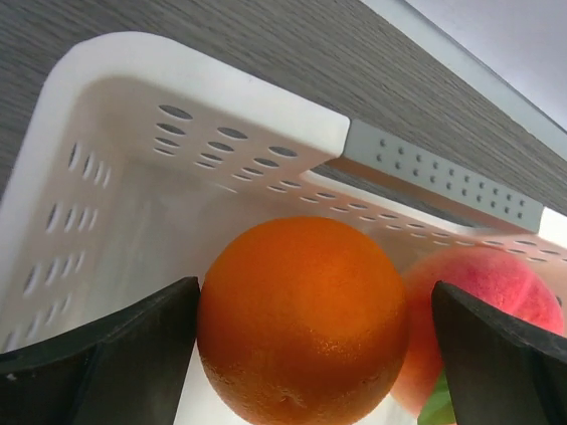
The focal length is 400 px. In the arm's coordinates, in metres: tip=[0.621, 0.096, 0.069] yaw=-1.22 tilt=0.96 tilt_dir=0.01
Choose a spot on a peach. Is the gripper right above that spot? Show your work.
Peach: pixel (493, 275)
Spot straight below the gripper: (316, 287)
Offset right in the image ≈ 0.061 m
Offset up in the image ≈ 0.006 m
Image right, in the arm's axes = (cos(yaw), sin(yaw)) = (cos(-1.22), sin(-1.22)) = (0.344, -0.939)
Image up, in the arm's axes = (-sin(yaw), cos(yaw)) = (0.939, 0.344)
Move = offset right * image right + offset up * image up = 0.061 * (0.344, -0.939) + 0.006 * (0.939, 0.344) = (0.027, -0.055) m
New position = tip + move = (0.621, 0.096) + (0.027, -0.055) = (0.648, 0.041) m
Length of the move = sqrt(0.027^2 + (-0.055)^2) = 0.061 m
Lined up (within 0.02 m)? 0.061 >= 0.02, so no
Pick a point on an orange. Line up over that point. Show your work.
Orange: pixel (303, 329)
Spot straight below the gripper: (316, 287)
Offset right in the image ≈ -0.019 m
Offset up in the image ≈ -0.007 m
Image right, in the arm's axes = (cos(yaw), sin(yaw)) = (cos(-1.22), sin(-1.22)) = (0.344, -0.939)
Image up, in the arm's axes = (-sin(yaw), cos(yaw)) = (0.939, 0.344)
Move = offset right * image right + offset up * image up = -0.019 * (0.344, -0.939) + (-0.007) * (0.939, 0.344) = (-0.013, 0.015) m
New position = tip + move = (0.621, 0.096) + (-0.013, 0.015) = (0.608, 0.111) m
Length of the move = sqrt((-0.013)^2 + 0.015^2) = 0.01985 m
Lined up to begin with (within 0.02 m)? 0.01985 < 0.02, so yes
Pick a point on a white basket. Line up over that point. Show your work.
White basket: pixel (131, 190)
Spot straight below the gripper: (316, 287)
Offset right in the image ≈ -0.064 m
Offset up in the image ≈ 0.037 m
Image right, in the arm's axes = (cos(yaw), sin(yaw)) = (cos(-1.22), sin(-1.22)) = (0.344, -0.939)
Image up, in the arm's axes = (-sin(yaw), cos(yaw)) = (0.939, 0.344)
Move = offset right * image right + offset up * image up = -0.064 * (0.344, -0.939) + 0.037 * (0.939, 0.344) = (0.013, 0.073) m
New position = tip + move = (0.621, 0.096) + (0.013, 0.073) = (0.634, 0.169) m
Length of the move = sqrt(0.013^2 + 0.073^2) = 0.074 m
Lined up to begin with (within 0.02 m)? 0.074 >= 0.02, so no
